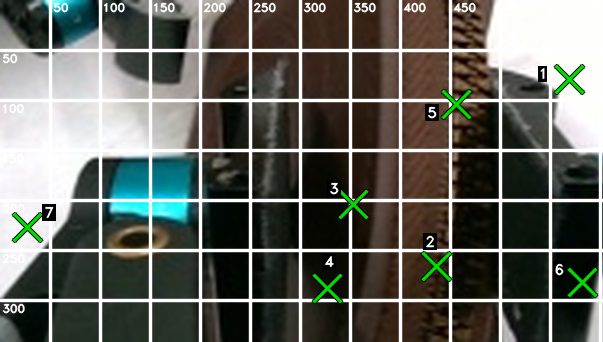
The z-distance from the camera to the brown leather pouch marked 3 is 3.7 inches.
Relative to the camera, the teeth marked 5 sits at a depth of 3.8 inches.
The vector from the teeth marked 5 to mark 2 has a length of 0.9 inches.
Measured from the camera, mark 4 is 3.8 inches away.
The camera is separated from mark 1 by 6.8 inches.
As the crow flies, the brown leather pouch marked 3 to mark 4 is 0.5 inches.
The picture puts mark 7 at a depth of 7.9 inches.
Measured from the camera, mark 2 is 3.5 inches away.
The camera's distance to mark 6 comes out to 3.1 inches.
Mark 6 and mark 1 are 4.2 inches apart.
